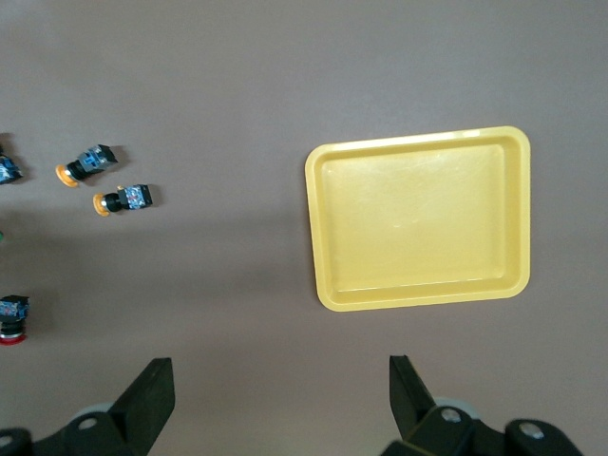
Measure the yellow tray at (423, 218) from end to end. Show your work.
Actual span ≈ 33.6 cm
Edges: (310, 228), (530, 210)
Apparent span = √((530 − 310)² + (228 − 210)²) = 221 px
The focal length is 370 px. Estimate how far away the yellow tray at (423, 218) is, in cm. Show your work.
Depth = focal length × actual span ÷ apparent span = 370 × 33.6 ÷ 221 = 56.3 cm
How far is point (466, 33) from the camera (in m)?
0.539
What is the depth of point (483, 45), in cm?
54.0
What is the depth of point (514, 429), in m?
0.097
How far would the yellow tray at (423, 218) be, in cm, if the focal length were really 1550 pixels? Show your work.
Depth = focal length × actual span ÷ apparent span = 1550 × 33.6 ÷ 221 = 235.7 cm
